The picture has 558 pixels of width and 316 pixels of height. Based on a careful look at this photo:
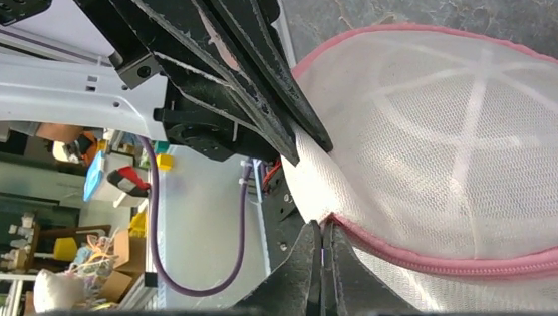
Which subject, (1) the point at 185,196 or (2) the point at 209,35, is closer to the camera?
(2) the point at 209,35

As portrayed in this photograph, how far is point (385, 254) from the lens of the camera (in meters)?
0.13

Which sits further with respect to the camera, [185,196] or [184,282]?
[185,196]

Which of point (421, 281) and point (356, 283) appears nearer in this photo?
point (356, 283)

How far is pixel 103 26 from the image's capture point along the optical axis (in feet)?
0.62

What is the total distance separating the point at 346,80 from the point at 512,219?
0.08m

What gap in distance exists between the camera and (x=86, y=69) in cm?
44.1

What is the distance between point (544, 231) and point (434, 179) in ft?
0.12

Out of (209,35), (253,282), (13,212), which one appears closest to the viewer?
(209,35)

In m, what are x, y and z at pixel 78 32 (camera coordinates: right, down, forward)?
(-0.310, -0.195, 0.729)

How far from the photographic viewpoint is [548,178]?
123mm

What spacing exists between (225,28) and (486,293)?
0.402ft

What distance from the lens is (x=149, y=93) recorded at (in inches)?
17.21

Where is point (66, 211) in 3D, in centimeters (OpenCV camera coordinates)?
(-233.1, 60.2, 507.2)

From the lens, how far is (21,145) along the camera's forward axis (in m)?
5.25

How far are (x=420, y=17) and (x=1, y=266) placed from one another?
17.053 ft

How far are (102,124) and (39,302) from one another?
8.976 feet

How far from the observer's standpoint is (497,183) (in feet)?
0.41

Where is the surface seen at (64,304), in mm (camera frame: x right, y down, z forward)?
(-1275, 885, 2708)

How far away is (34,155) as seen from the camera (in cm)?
524.0

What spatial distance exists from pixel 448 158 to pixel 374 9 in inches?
13.47

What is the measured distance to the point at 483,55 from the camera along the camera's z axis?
164 mm

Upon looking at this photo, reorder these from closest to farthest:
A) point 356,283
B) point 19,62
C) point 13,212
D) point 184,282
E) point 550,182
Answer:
point 356,283
point 550,182
point 19,62
point 184,282
point 13,212
